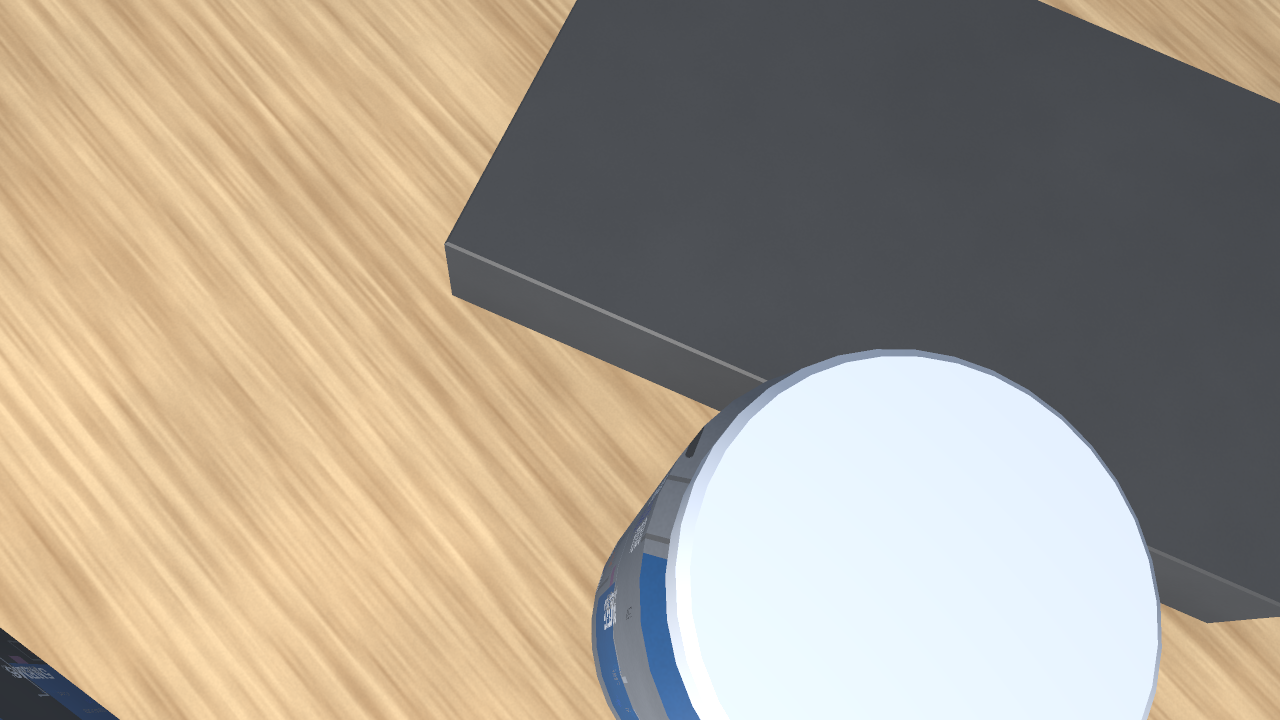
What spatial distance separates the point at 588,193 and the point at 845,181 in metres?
0.078

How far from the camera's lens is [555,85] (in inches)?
11.59

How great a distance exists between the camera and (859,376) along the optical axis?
16.9 cm

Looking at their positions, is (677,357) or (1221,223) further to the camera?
(1221,223)

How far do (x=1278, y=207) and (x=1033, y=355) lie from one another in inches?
4.10

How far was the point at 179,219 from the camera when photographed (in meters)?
0.309

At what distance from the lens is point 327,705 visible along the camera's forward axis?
0.886ft

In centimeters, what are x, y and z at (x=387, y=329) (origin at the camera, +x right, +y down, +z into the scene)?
(-7.9, -0.9, 30.6)

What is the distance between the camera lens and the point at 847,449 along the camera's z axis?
6.47 inches

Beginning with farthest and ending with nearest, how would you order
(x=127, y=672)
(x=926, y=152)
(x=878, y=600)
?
(x=926, y=152) → (x=127, y=672) → (x=878, y=600)

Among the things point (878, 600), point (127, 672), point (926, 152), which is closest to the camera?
point (878, 600)

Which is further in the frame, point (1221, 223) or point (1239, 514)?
point (1221, 223)

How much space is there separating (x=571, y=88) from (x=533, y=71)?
0.052m

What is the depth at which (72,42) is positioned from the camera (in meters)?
0.323

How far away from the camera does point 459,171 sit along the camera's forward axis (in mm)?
326

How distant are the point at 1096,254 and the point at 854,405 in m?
0.172

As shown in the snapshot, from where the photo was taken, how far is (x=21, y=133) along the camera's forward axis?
1.021ft

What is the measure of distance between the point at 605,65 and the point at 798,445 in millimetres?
175

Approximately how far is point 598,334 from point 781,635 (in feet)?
0.493

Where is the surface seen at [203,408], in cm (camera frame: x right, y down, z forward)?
(-12.9, 1.4, 29.1)

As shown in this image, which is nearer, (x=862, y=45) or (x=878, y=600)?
(x=878, y=600)

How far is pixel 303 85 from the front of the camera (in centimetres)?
32.9

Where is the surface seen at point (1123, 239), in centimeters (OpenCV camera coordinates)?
(14.9, -3.7, 30.2)
